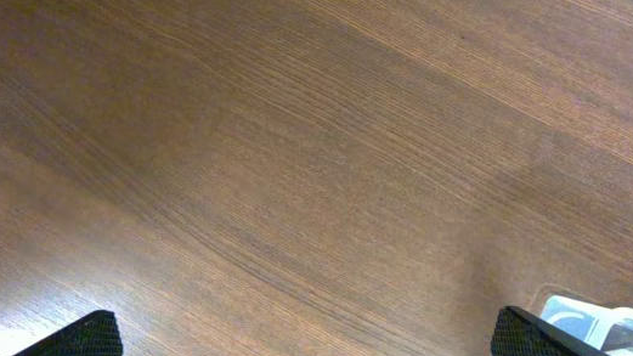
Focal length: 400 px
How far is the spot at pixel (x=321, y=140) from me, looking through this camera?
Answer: 15.9 inches.
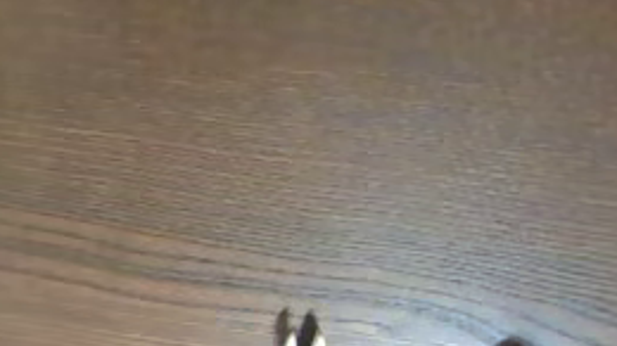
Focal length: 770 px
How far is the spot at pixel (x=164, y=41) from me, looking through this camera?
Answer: 11.8 inches.
